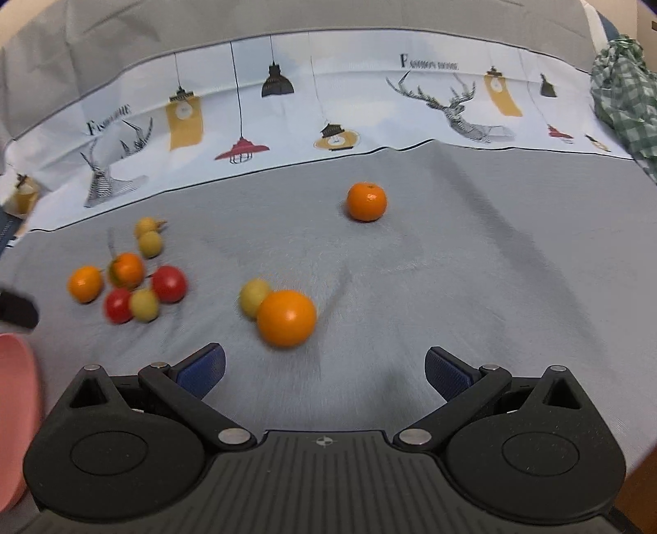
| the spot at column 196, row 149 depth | 16.9 inches |
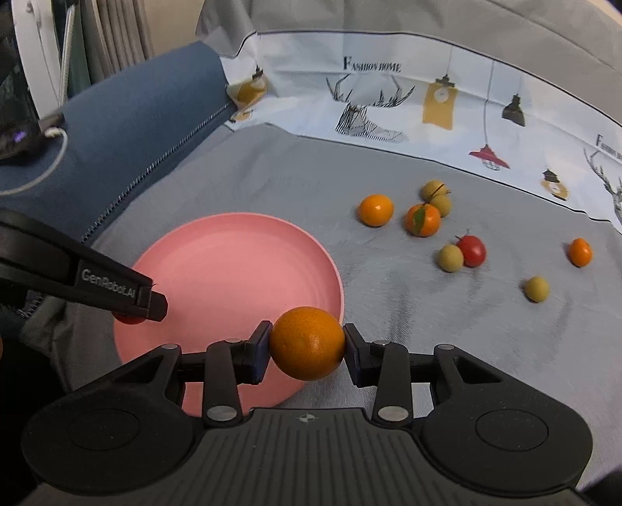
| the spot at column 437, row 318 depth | 9.3 inches |
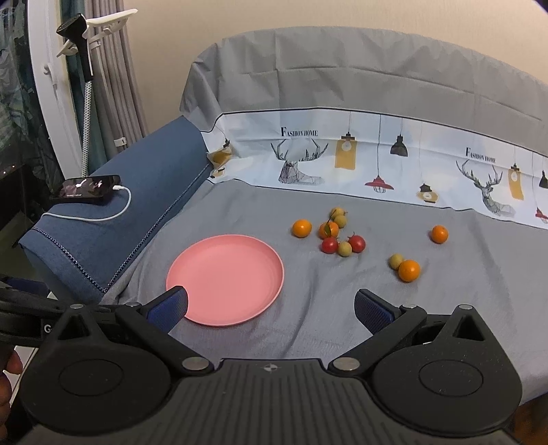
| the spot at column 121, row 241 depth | 16.3 inches |
